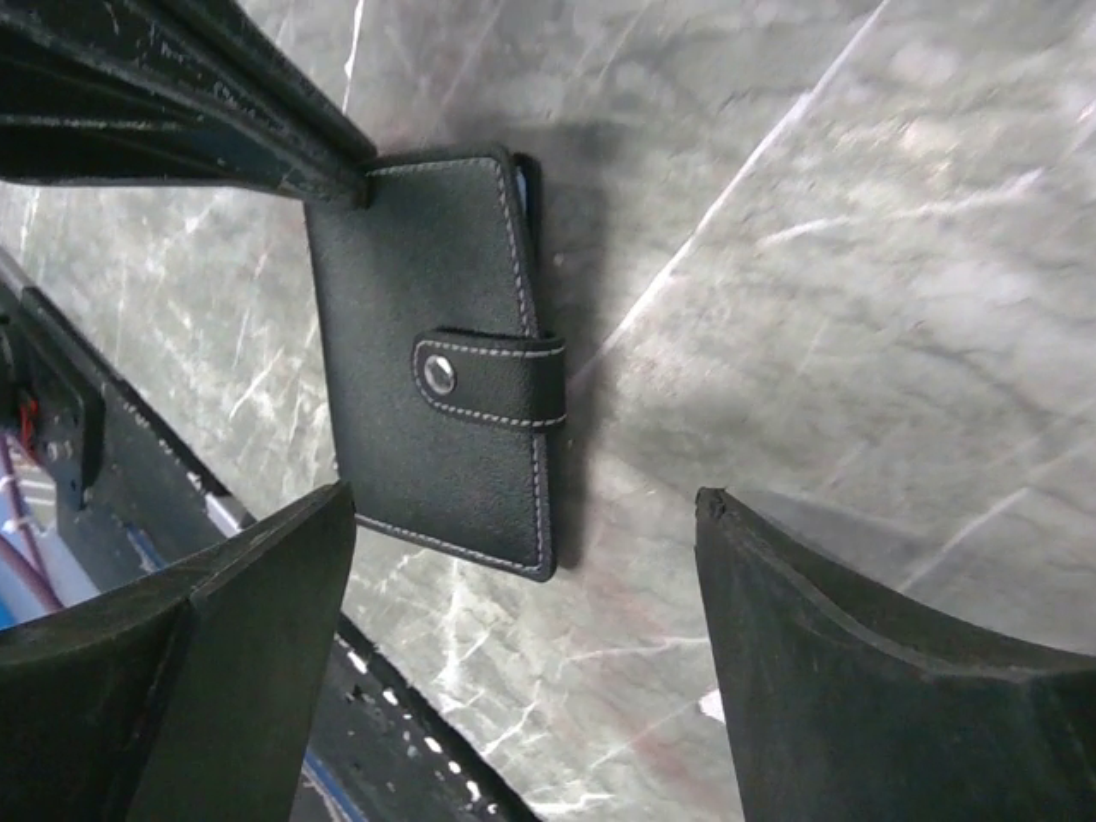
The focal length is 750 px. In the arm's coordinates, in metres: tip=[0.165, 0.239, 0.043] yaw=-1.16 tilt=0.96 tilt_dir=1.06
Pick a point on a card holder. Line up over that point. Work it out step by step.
Card holder: pixel (446, 363)
Where the gripper would land: (619, 469)
Error right in the image ≈ -0.035 m
Error up in the image ≈ 0.024 m
Image right, in the arm's axes = (cos(yaw), sin(yaw)) = (cos(-1.16), sin(-1.16)) = (0.399, -0.917)
Image up, in the arm's axes = (-sin(yaw), cos(yaw)) = (0.917, 0.399)
Move = error right × image right + error up × image up = -0.035 × (0.399, -0.917) + 0.024 × (0.917, 0.399) = (0.008, 0.042) m
Goal = tip + move = (0.165, 0.239) + (0.008, 0.042) = (0.173, 0.281) m
Length of the move = √(0.008² + 0.042²) = 0.043 m
Already lined up (within 0.02 m)? 0.043 ≥ 0.02, so no
